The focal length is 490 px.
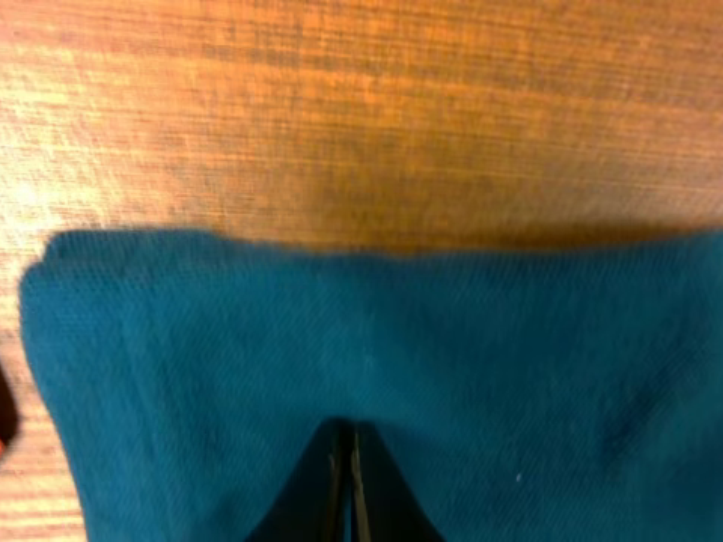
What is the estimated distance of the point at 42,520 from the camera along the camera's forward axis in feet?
0.306

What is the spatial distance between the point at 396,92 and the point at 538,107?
31 millimetres

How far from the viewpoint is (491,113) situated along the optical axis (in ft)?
0.343

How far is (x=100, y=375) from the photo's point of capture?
91 millimetres

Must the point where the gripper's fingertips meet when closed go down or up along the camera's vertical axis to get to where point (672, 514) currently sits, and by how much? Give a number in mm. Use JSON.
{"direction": "down", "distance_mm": 23}

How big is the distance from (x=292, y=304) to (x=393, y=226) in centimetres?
2.6

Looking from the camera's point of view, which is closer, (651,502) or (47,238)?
(47,238)

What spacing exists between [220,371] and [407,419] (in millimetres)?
40

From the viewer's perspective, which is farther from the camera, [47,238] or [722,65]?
[722,65]

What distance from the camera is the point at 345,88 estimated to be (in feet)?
0.327

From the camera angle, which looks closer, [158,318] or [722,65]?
[158,318]

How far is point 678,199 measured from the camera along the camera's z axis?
112mm

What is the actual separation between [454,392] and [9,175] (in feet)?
0.321

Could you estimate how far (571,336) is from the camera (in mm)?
107

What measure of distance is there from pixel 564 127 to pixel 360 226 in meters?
0.050

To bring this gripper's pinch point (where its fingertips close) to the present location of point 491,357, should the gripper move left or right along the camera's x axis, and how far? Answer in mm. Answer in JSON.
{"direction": "right", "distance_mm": 31}

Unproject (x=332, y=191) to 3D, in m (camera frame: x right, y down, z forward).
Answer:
(-0.006, -0.016, 0.100)

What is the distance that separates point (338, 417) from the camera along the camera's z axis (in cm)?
10.1

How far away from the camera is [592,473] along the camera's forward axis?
11.0cm

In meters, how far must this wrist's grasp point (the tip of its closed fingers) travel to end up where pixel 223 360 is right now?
0.029

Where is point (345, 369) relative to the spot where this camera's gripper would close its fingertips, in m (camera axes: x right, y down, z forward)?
(0.000, -0.014, 0.005)

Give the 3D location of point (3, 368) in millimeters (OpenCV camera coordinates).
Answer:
(-69, 19, 91)

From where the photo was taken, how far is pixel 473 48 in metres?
0.104

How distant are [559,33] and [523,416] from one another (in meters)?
0.084

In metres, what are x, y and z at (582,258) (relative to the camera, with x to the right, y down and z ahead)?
(0.047, -0.003, 0.105)
